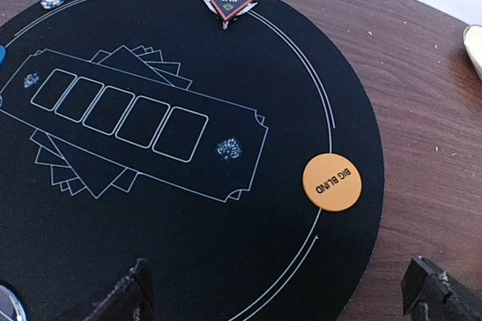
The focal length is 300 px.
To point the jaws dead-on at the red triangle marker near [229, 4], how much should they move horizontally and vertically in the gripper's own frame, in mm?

Left: 57 mm / up: 80 mm

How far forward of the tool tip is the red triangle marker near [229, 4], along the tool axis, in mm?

287 mm

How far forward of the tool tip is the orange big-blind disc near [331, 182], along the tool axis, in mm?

128 mm

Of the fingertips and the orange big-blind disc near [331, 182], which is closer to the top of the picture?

The orange big-blind disc near [331, 182]

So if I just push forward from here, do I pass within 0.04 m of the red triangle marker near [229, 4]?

No

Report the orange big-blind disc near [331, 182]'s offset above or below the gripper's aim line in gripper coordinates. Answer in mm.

Down: 48 mm

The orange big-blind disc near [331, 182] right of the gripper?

Yes

